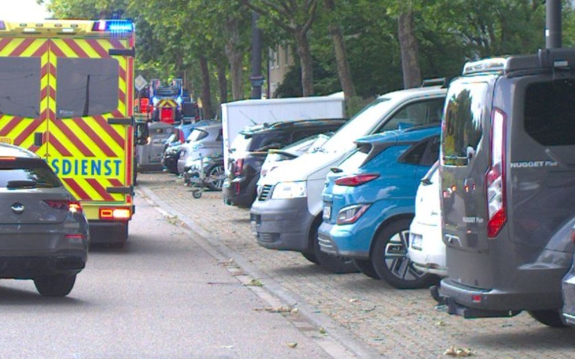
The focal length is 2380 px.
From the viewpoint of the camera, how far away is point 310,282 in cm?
2441

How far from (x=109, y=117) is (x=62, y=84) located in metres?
0.74

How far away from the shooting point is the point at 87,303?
21223mm

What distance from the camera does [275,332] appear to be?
18.7m

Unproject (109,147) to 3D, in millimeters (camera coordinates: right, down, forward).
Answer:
(-2217, -389, 29661)

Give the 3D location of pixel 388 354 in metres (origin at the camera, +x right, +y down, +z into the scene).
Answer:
(0.71, 1.22, 16.76)

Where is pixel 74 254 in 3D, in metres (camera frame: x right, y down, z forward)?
(-1.88, 0.65, 20.99)

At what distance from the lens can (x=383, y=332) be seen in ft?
60.7

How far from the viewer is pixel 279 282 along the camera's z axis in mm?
24781

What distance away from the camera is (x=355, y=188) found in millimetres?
22950

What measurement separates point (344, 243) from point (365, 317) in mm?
3618

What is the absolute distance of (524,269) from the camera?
642 inches

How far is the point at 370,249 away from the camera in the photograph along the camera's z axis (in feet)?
74.4

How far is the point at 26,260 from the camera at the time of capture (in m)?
20.8
